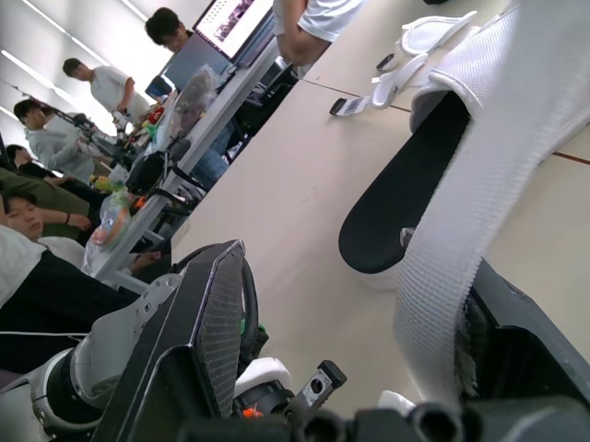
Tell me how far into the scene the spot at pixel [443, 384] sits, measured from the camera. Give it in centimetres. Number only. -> 7.1
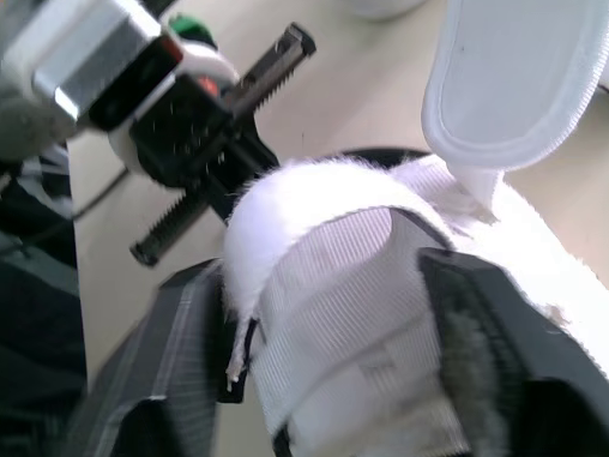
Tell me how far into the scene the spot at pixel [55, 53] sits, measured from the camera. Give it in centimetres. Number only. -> 12.8
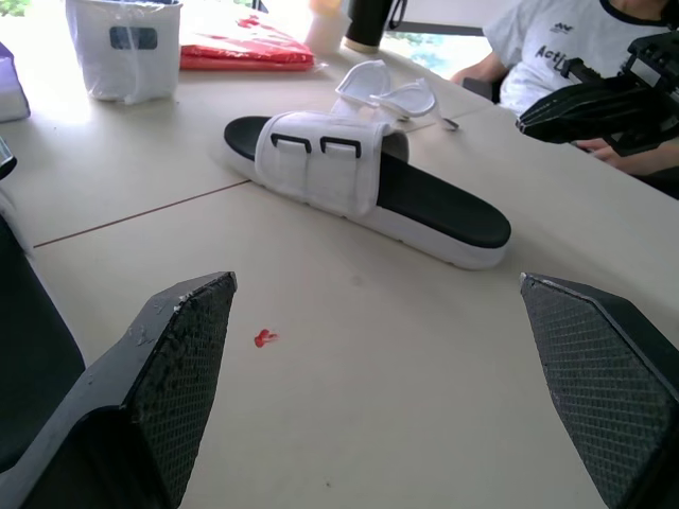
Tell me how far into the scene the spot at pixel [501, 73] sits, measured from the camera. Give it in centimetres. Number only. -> 95.6
